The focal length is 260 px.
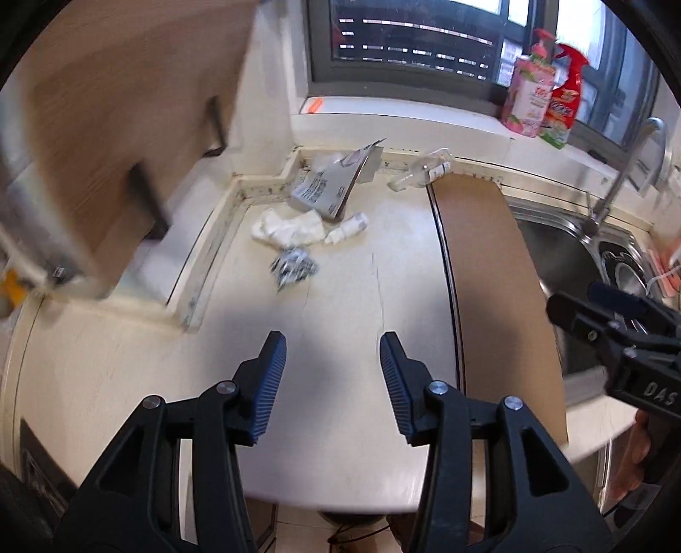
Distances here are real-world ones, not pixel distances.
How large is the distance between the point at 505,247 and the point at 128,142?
0.501 m

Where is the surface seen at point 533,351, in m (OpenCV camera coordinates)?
(0.265, 0.107, 0.271)

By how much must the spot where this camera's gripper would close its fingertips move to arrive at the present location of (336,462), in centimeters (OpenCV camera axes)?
(0.1, 16.0, 9.0)

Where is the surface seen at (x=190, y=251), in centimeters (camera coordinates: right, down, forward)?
(-20.1, -2.9, 32.7)

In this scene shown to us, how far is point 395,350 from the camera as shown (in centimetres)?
10.1

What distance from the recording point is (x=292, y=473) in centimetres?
21.3

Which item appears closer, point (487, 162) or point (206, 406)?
point (206, 406)

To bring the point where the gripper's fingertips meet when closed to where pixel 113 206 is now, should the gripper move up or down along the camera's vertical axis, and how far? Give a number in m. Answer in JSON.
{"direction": "up", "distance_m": 0.086}

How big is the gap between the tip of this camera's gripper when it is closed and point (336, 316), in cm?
19.0

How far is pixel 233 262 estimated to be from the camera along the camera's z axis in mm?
370

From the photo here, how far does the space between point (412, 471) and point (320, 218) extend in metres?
0.358

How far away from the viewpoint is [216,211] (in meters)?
0.376

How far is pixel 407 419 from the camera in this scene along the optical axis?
7.3cm

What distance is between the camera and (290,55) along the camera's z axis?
34.2cm

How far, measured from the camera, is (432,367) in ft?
0.912

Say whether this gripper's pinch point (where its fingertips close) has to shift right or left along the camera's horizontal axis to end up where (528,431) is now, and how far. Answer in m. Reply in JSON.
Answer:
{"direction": "right", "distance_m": 0.059}

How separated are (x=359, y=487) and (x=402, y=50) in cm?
78.9

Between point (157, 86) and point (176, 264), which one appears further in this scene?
point (176, 264)

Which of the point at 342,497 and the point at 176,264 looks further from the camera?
the point at 176,264

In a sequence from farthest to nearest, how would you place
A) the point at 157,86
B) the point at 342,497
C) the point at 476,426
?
the point at 342,497
the point at 157,86
the point at 476,426

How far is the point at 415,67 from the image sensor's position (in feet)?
1.529

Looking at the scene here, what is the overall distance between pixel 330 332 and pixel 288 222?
0.579ft

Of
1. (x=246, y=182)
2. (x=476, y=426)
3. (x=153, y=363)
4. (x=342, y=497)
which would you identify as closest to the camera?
(x=476, y=426)

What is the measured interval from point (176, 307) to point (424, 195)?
0.438 meters

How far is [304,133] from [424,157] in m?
0.240

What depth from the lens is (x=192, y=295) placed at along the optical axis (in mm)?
317

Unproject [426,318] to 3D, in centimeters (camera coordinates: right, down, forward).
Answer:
(11.3, 5.8, 31.5)
